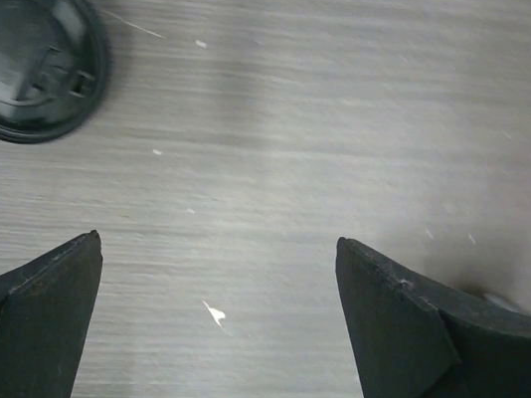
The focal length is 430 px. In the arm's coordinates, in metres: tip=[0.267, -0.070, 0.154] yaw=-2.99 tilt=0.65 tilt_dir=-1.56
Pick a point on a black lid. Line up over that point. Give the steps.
Black lid: pixel (18, 34)
Where the gripper would land: (198, 173)
Offset right in the picture ≈ -0.100 m
Offset up in the picture ≈ 0.085 m
Picture right, in the arm's axes = (cos(yaw), sin(yaw)) = (cos(-2.99), sin(-2.99)) = (-0.989, -0.151)
Picture up, in the arm's axes = (-sin(yaw), cos(yaw)) = (0.151, -0.989)
Move = offset right × picture right + offset up × picture up = -0.100 × (-0.989, -0.151) + 0.085 × (0.151, -0.989) = (0.112, -0.069) m
Target = tip + move = (0.267, -0.070) + (0.112, -0.069) = (0.379, -0.139) m
Length of the move = √(0.112² + (-0.069)²) = 0.132 m
Lined up before moving (within 0.02 m)? 0.132 ≥ 0.02, so no
